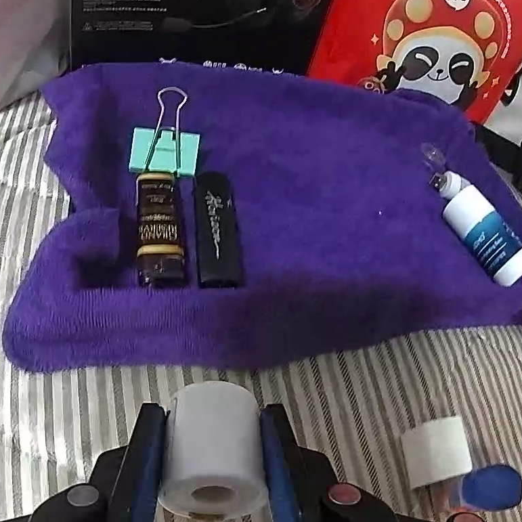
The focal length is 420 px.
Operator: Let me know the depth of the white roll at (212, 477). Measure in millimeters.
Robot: 96 mm
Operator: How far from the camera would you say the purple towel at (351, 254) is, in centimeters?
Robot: 24.0 cm
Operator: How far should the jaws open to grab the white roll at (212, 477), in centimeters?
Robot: 2.5 cm
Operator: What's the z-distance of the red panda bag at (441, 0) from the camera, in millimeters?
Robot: 244 mm
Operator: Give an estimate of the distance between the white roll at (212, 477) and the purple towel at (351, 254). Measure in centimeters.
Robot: 18.3 cm
